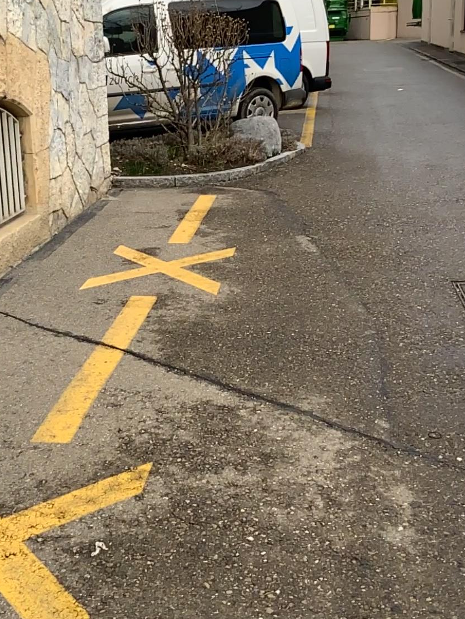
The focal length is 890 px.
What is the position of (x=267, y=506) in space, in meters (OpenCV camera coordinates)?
(0.11, 0.61, 2.83)

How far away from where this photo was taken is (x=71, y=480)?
2.97 metres

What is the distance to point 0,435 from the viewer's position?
3.27m

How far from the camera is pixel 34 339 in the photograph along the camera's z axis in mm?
4227

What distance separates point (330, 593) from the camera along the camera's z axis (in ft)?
7.95

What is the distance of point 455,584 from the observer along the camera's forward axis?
2.47 metres

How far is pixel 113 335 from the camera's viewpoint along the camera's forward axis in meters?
4.28

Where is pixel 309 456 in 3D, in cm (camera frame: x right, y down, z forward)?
(27, 51, 316)

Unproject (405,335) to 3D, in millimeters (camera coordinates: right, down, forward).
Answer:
(826, 121, 4313)

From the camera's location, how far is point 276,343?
13.8ft

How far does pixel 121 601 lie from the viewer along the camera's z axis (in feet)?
7.81

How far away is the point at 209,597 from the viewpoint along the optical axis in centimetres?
240
